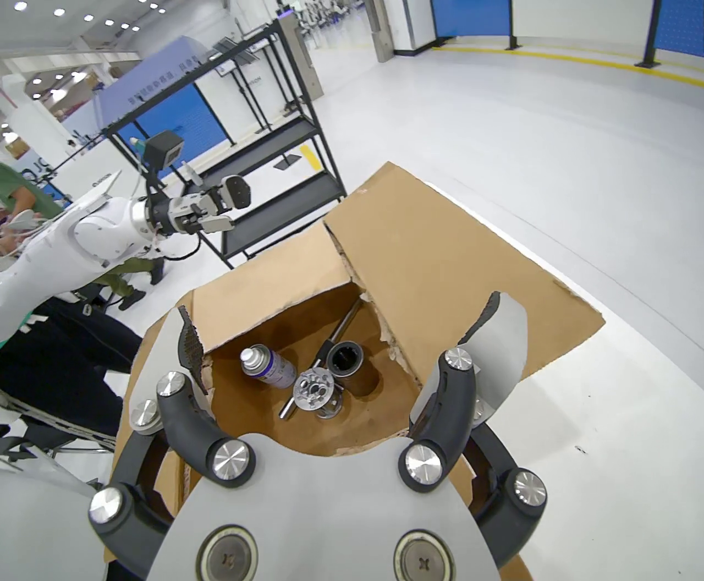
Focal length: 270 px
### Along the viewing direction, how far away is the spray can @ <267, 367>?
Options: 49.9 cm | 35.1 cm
35.1 cm

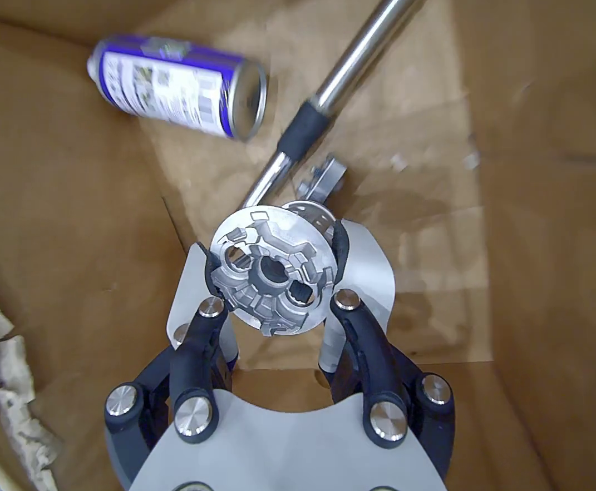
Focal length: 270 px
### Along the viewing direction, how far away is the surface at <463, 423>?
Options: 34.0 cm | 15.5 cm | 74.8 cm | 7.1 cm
15.5 cm

